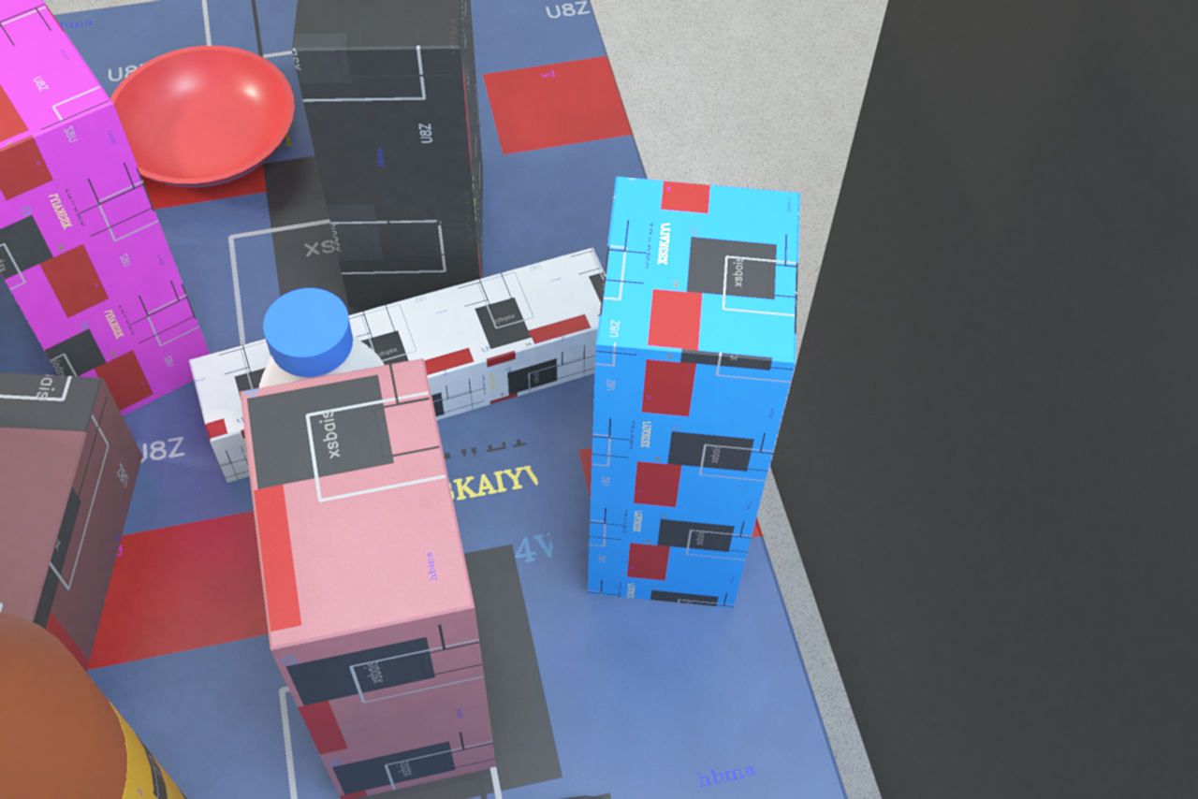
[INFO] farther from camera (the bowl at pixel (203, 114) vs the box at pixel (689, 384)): The bowl
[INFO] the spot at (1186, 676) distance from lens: 707 millimetres
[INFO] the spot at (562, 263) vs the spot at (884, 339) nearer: The spot at (562, 263)
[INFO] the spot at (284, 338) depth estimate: 490 millimetres
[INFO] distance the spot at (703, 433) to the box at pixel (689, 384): 30 millimetres
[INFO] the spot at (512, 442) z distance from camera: 634 millimetres
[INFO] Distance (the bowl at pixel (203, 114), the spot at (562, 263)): 229 millimetres
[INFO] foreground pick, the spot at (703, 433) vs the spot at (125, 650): The spot at (703, 433)
